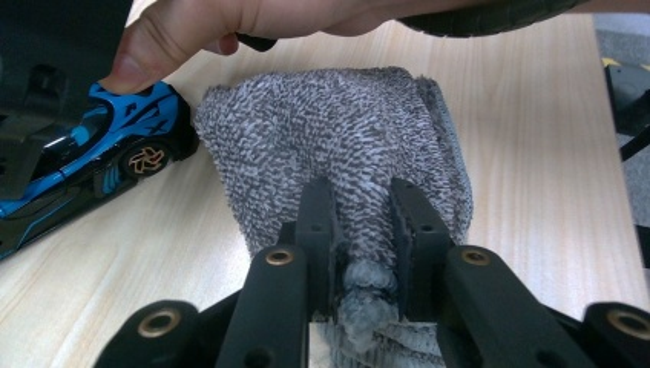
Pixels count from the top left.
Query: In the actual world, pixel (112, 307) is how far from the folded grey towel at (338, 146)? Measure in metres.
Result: 0.121
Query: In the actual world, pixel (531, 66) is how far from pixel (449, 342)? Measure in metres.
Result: 0.209
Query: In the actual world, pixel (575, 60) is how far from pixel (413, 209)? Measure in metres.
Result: 0.214
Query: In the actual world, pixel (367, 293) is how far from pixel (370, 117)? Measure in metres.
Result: 0.054
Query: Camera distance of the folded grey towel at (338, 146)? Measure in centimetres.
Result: 10.3
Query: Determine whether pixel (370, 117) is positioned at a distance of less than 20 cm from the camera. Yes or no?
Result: yes
